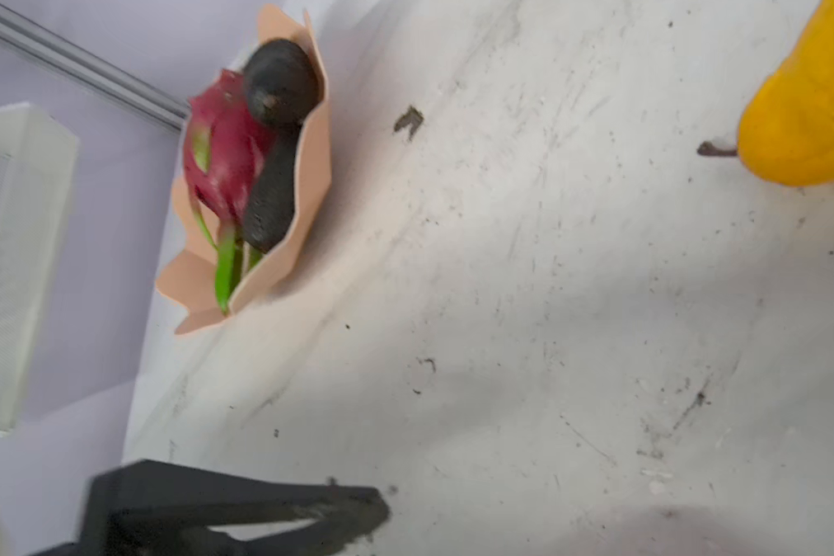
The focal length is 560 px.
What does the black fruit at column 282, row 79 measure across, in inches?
1.9 in
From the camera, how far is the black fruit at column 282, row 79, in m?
0.373 m
